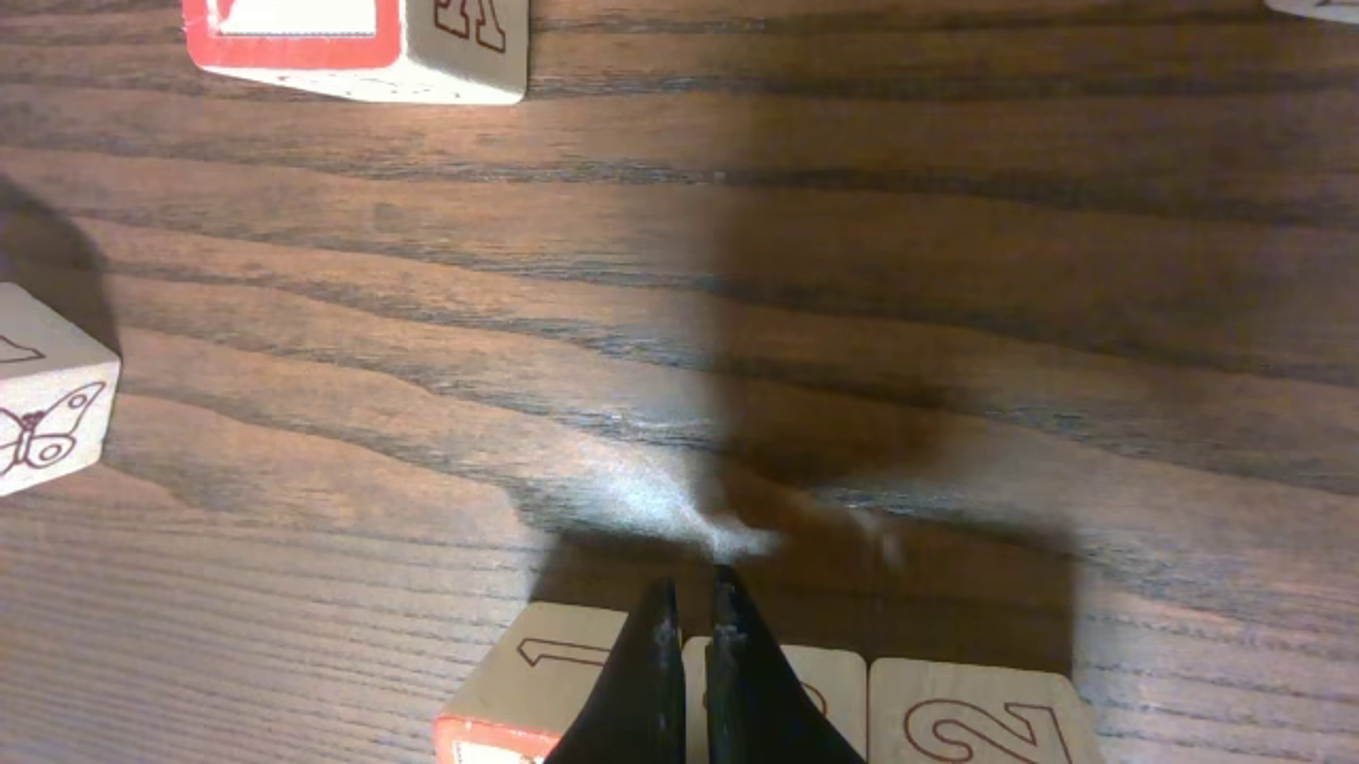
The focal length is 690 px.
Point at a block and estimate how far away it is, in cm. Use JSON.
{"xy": [398, 51], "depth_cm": 7.5}
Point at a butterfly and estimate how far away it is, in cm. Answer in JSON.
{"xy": [35, 433], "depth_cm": 12.8}
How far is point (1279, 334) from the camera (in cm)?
8.4
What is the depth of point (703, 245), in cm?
10.1
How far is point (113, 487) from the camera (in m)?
0.147
